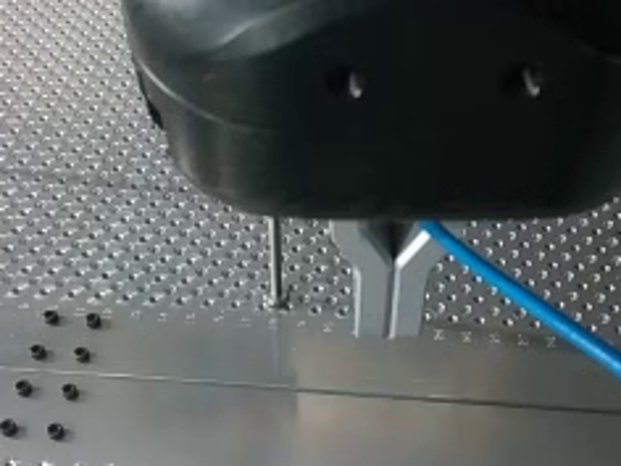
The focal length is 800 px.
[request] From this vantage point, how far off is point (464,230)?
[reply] Approximately 645 mm
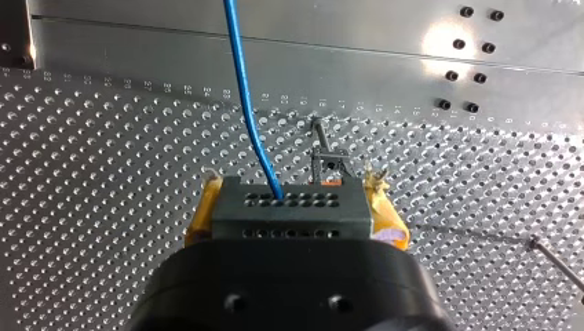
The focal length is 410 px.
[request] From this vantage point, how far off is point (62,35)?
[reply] Approximately 401 mm
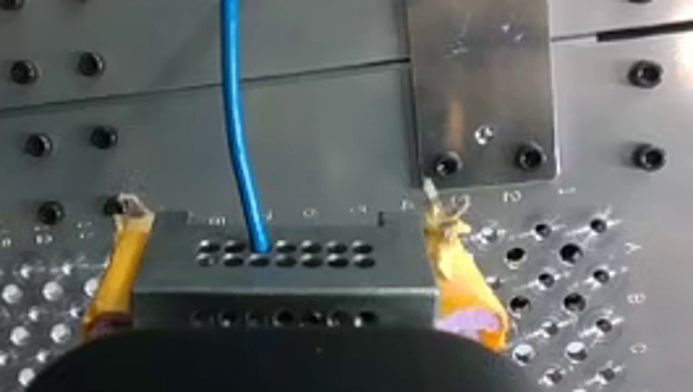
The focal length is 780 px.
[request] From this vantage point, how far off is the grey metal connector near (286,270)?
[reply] Approximately 114 mm
